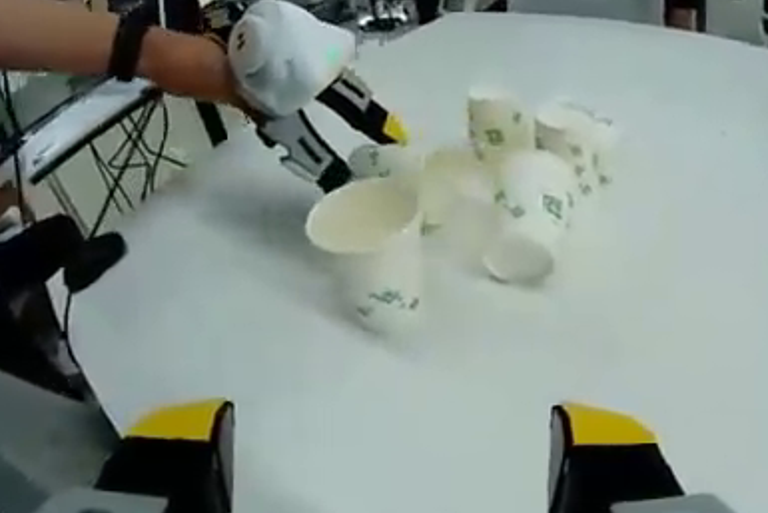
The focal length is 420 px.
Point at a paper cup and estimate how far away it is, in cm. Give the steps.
Pixel: (368, 222)
Endpoints: (361, 183), (367, 328)
Size in the image = √((367 − 361)² + (328 − 183)²) = 145 px
True size ≈ 10.1 cm
Distance = focal length × true size / size in the image = 420 × 10.1 / 145 = 29.3 cm
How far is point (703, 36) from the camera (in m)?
0.740
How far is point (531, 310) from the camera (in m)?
0.278
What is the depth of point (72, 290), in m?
0.391
